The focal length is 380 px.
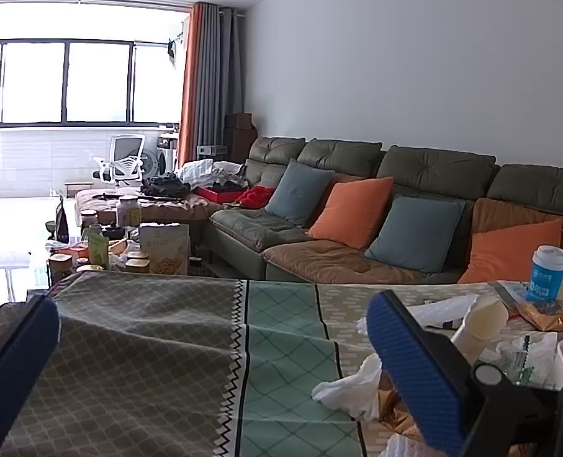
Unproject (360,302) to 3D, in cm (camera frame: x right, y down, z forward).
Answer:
(9.5, 8.7, 43.8)

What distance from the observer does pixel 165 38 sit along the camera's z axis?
4.32 metres

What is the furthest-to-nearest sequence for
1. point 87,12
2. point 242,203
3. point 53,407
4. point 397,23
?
1. point 87,12
2. point 242,203
3. point 397,23
4. point 53,407

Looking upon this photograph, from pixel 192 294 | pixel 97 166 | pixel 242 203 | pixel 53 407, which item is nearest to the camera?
pixel 53 407

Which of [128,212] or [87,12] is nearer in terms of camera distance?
[128,212]

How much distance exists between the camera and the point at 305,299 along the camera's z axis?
433 mm

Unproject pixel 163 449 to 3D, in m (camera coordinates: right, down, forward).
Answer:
(-0.064, 0.136, 0.195)

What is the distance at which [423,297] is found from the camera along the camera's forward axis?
18.16 inches

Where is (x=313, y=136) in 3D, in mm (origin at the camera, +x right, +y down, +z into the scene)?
(257, -695, 2872)

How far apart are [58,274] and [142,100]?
4117 millimetres

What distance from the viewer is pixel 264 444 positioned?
0.22 m

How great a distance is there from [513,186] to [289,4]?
2.56m

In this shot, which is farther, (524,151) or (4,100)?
(4,100)

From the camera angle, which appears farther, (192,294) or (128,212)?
(128,212)

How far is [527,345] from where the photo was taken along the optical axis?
32.2 centimetres

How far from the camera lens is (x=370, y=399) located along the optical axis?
272 mm

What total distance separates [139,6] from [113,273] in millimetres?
3709

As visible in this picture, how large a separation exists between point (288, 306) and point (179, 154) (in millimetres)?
3481

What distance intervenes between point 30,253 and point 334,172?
2.20 metres

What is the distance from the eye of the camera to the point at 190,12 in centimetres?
333.6

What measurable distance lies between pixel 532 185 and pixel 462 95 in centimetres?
65.7

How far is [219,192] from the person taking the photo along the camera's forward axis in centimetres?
279.0

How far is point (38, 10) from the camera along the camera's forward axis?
9.527 feet
